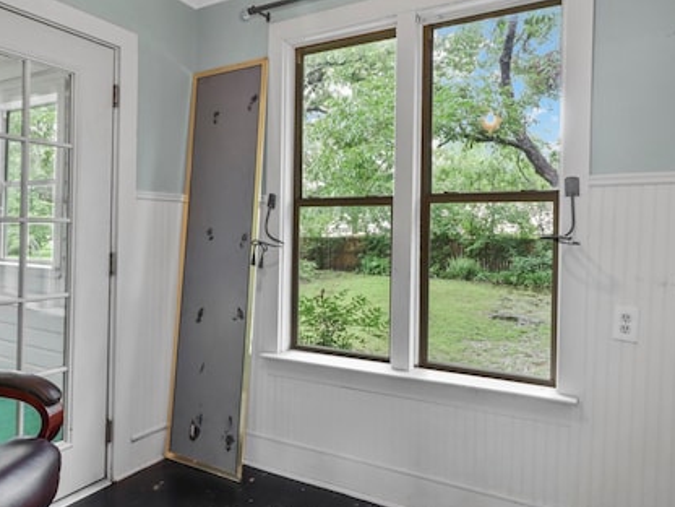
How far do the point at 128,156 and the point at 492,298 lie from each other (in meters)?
1.90

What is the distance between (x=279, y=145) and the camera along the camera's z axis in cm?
241

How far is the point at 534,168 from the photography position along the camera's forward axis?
1.86 metres

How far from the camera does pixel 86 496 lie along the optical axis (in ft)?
7.47

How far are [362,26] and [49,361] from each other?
6.89 ft

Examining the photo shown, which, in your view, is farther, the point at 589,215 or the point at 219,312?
the point at 219,312

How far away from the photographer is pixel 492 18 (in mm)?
1933

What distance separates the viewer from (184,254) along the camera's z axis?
270cm

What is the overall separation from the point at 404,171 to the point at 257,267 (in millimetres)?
926

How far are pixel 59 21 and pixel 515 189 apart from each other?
210cm

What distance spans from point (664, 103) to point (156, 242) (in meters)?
2.42

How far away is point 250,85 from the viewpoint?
8.16 feet

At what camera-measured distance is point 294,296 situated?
2.52m

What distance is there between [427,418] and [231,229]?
136 cm

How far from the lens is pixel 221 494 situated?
7.45 ft

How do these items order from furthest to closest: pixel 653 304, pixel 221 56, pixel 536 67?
pixel 221 56, pixel 536 67, pixel 653 304

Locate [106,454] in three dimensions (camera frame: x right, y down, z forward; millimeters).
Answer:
(-1117, 977, 2424)

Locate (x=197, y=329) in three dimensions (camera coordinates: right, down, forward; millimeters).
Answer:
(-746, 404, 2611)

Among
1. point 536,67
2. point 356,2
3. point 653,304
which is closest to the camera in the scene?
point 653,304

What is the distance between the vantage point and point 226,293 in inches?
98.7

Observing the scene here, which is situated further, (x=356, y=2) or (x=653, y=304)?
(x=356, y=2)

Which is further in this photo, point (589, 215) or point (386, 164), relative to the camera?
point (386, 164)

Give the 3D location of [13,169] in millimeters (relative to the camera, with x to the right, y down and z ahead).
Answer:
(-1335, -353, 2071)
